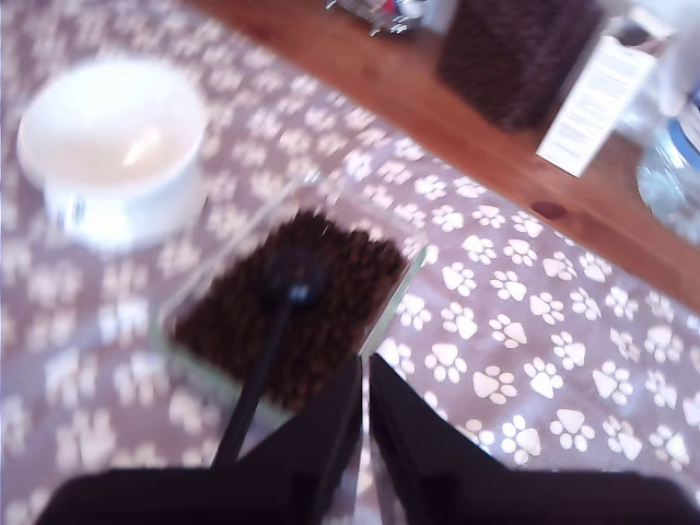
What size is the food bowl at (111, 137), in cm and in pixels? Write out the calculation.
Real size ≈ 14.4 cm
Edge pixels: (111, 60), (111, 248)
Size in pixels = 248 - 60 = 188 px
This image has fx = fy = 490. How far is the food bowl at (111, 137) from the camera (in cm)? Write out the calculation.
Distance = focal length × real size / size in pixels = 490 × 14.4 / 188 = 37.5 cm
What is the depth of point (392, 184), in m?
0.49
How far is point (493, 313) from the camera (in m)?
0.42
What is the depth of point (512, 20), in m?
0.52
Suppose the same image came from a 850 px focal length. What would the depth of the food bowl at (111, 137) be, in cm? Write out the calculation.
Distance = focal length × real size / size in pixels = 850 × 14.4 / 188 = 65.1 cm
